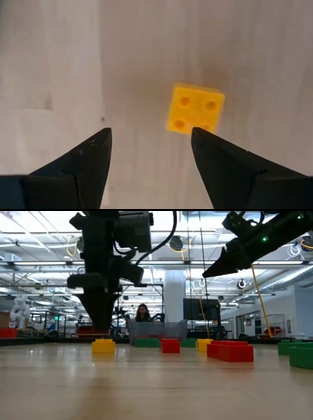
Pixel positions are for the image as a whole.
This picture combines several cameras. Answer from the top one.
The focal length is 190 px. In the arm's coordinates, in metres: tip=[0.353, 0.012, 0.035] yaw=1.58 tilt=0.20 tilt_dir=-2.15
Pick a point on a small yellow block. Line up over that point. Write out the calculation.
Small yellow block: at (195, 108)
Going straight down, the gripper lands at: (157, 118)
Error right in the picture ≈ 0.024 m
Error up in the picture ≈ 0.015 m
Picture right, in the arm's axes = (cos(yaw), sin(yaw)) = (cos(1.58), sin(1.58)) = (-0.009, 1.000)
Picture up, in the arm's axes = (-sin(yaw), cos(yaw)) = (-1.000, -0.009)
Move = error right × picture right + error up × picture up = 0.024 × (-0.009, 1.000) + 0.015 × (-1.000, -0.009) = (-0.015, 0.024) m
Goal = tip + move = (0.353, 0.012) + (-0.015, 0.024) = (0.338, 0.036) m
Distance to move = √((-0.015)² + 0.024²) = 0.028 m
Lined up before moving (within 0.02 m)? 0.028 ≥ 0.02, so no
